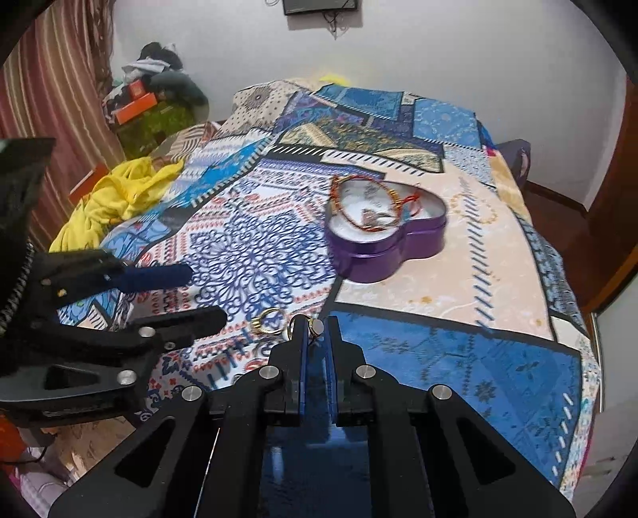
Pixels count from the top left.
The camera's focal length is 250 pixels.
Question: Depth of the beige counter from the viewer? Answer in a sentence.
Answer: No beige counter in view, so I can't say.

Question: Can you tell me whether point (318, 167) or the purple heart-shaped tin is closer to the camera? Answer in a sentence.
Answer: Looking at point (318, 167) and the purple heart-shaped tin, what sits nearer the lens is the purple heart-shaped tin.

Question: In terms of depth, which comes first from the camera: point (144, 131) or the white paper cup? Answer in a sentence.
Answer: I'd need a view that shows the white paper cup, and this one doesn't.

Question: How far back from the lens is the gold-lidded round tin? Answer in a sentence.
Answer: No gold-lidded round tin in view, so I can't say.

